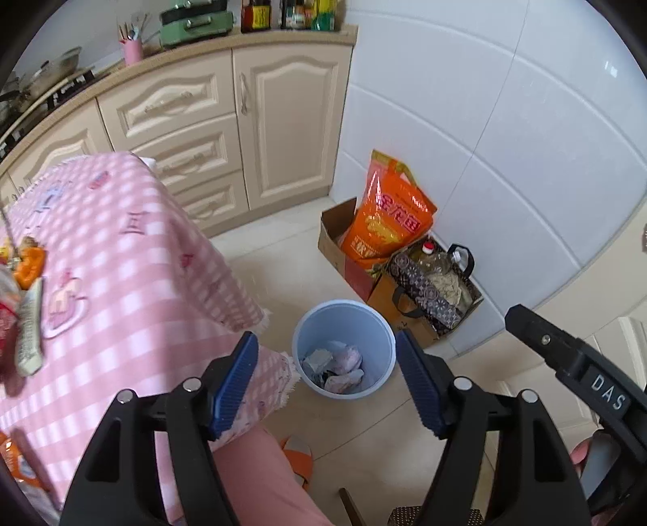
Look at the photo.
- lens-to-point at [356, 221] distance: 33 inches
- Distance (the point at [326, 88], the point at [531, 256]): 33 inches
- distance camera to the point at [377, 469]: 24 inches
